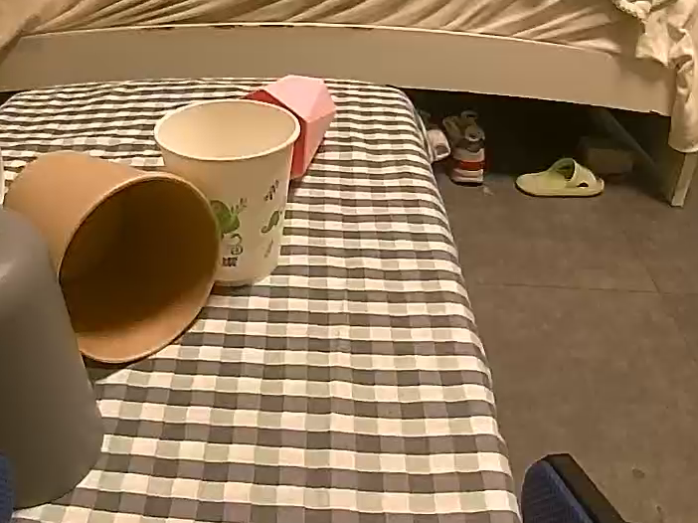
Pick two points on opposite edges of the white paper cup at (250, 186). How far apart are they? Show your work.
Actual span: about 8.8 cm
Edge pixels: (214, 102), (280, 253)
Span in the image = sqrt((280 - 214)^2 + (253 - 102)^2) = 165 px
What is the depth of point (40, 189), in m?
0.270
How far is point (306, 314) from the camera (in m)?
0.305
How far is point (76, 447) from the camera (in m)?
0.218
